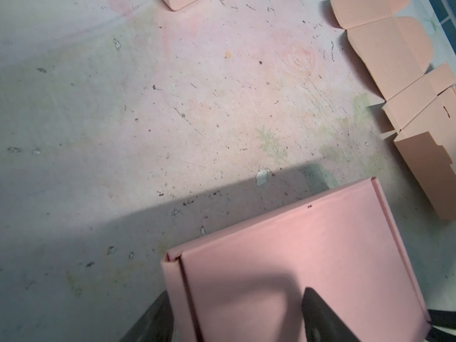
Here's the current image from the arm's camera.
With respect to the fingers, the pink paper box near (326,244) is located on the right.
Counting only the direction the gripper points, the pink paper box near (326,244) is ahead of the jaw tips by 1.0 inches.
